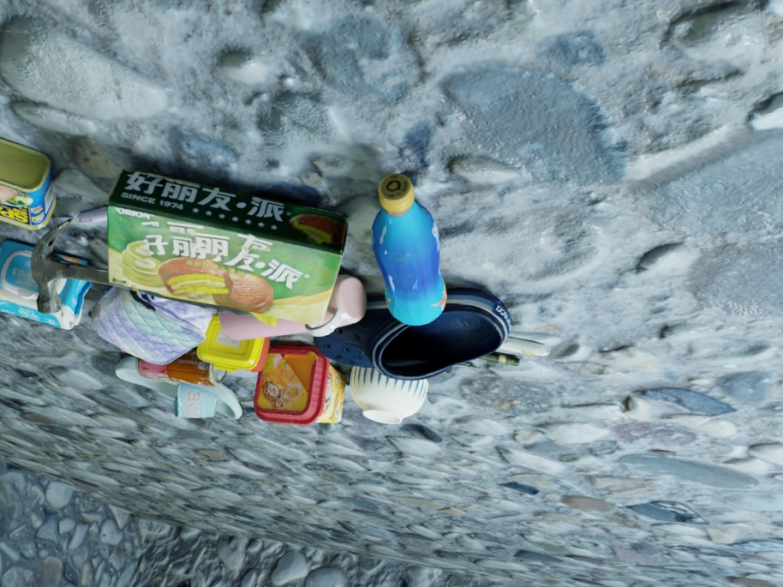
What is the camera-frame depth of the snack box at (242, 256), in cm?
81.9
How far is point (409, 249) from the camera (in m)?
0.740
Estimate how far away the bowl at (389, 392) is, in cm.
116.8
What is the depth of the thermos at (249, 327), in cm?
95.6
